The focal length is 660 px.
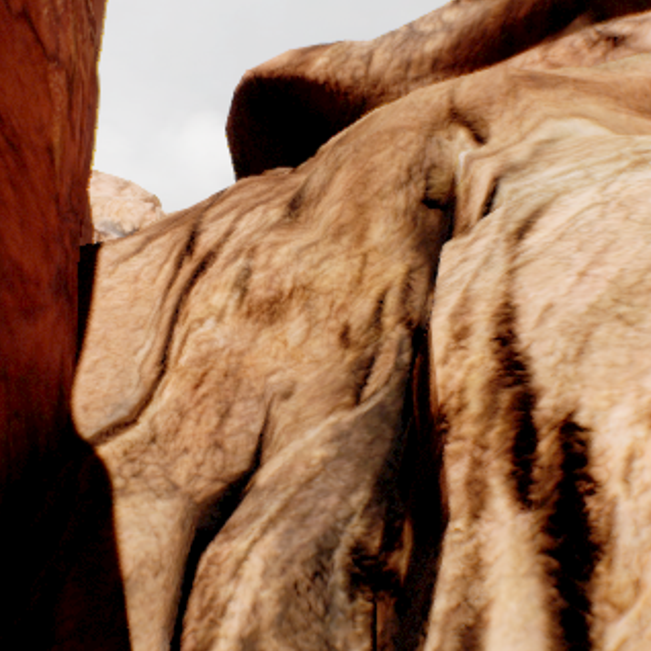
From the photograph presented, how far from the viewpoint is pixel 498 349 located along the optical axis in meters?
3.46

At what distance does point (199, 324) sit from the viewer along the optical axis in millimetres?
6023

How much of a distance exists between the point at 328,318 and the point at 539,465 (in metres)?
3.09

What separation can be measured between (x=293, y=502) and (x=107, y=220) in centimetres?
3986

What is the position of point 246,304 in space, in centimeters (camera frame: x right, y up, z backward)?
(-76, 22, -607)

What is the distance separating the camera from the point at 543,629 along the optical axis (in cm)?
270

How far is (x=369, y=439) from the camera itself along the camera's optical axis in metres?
4.94

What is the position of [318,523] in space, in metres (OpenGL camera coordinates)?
(-0.08, -1.26, -4.48)

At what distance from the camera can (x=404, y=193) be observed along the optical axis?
6.20 metres

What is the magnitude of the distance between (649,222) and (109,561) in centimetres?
414

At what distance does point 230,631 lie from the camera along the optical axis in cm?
415

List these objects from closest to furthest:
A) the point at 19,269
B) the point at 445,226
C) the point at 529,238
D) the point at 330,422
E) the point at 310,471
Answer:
the point at 529,238 → the point at 19,269 → the point at 310,471 → the point at 330,422 → the point at 445,226

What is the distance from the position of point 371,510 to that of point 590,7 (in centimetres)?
729

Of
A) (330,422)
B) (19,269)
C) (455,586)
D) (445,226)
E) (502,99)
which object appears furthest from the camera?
(502,99)

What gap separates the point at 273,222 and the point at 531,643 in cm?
477

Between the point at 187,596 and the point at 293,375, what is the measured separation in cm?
195

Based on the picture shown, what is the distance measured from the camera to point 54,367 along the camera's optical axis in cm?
531

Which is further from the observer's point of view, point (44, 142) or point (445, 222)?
point (445, 222)

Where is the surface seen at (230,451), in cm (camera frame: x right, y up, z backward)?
(-81, -101, -550)

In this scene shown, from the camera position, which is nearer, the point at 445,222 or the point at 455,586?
the point at 455,586

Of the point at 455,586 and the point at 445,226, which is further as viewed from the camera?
the point at 445,226

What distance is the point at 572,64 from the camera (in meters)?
8.26

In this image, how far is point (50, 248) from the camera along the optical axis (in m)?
4.90
